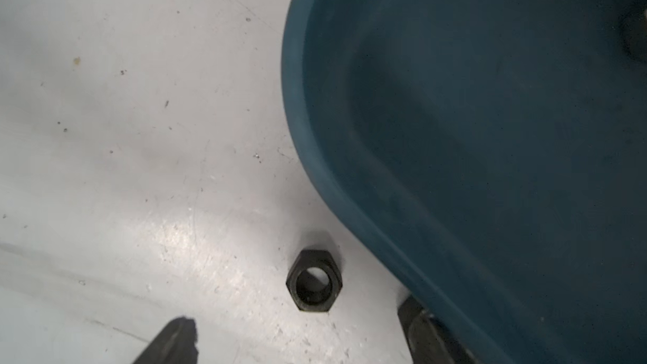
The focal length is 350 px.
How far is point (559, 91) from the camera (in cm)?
14.4
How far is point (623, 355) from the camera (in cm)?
14.5
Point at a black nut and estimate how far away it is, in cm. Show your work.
Position in the image: (316, 278)
Edges: (286, 280), (341, 280)
Span in pixels = 341 - 286 = 55 px
Physical span: about 2.2 cm
Depth = focal length * physical span / span in pixels = 350 * 2.2 / 55 = 14.0 cm
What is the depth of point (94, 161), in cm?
16.0
